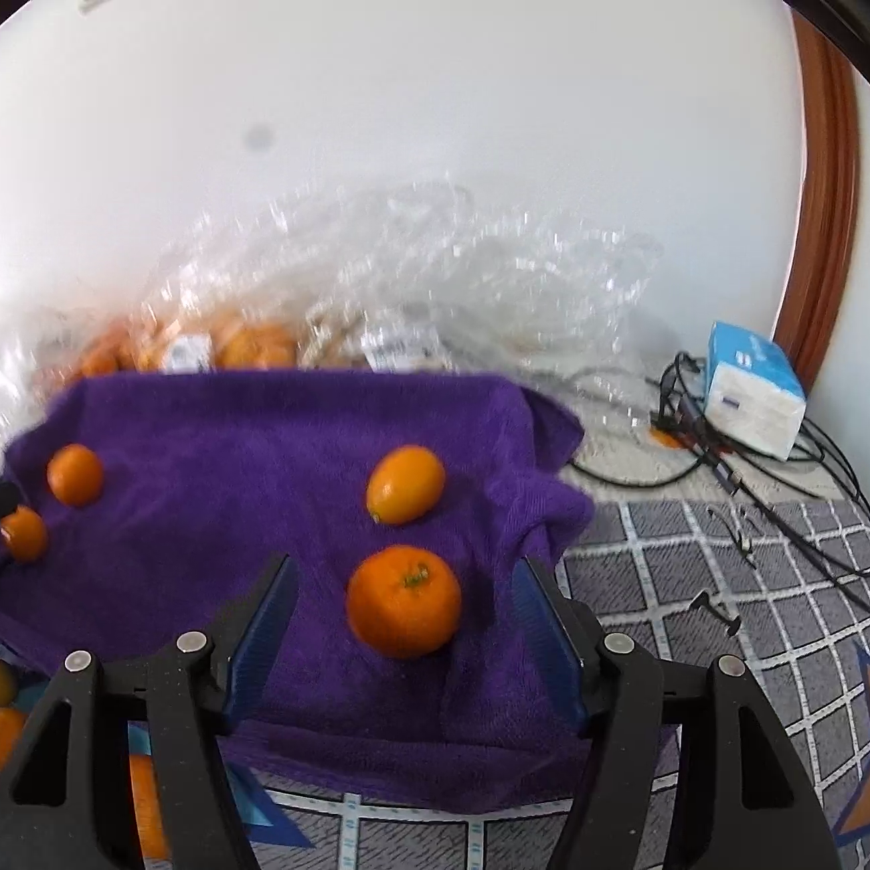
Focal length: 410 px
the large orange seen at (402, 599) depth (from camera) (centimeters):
13.1
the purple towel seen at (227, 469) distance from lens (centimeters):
22.5
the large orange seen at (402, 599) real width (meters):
0.040
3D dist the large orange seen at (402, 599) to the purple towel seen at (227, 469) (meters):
0.145
